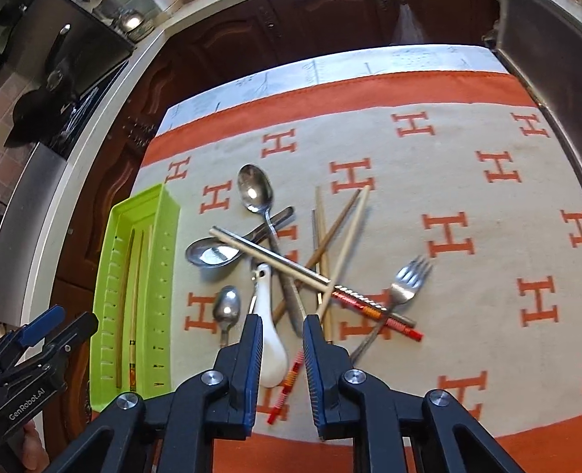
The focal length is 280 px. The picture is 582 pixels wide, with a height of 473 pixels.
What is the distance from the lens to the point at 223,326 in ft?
0.89

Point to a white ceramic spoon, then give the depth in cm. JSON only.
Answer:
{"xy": [271, 344], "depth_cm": 23.6}

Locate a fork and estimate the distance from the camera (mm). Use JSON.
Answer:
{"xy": [408, 283], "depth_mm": 221}

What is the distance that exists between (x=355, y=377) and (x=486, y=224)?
0.24m

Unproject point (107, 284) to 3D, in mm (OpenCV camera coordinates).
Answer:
(-259, 64, 330)

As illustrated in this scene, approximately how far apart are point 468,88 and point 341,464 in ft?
1.55

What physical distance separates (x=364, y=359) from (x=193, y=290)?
0.668 ft

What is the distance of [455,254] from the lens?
22.8 centimetres

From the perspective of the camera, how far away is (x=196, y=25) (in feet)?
2.23

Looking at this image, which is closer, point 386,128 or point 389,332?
point 389,332

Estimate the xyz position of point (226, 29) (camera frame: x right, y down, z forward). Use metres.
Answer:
(-0.198, -0.674, 0.707)

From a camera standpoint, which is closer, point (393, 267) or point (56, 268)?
point (393, 267)

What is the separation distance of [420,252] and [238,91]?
0.42 metres

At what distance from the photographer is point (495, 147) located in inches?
9.91

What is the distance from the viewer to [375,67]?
0.38 m

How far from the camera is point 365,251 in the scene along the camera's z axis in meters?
0.26

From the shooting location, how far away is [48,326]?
0.18 metres

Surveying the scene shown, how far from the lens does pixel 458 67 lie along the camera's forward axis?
0.32 metres

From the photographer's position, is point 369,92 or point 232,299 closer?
point 232,299

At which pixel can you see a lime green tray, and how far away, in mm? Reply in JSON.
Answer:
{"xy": [168, 212], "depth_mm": 344}
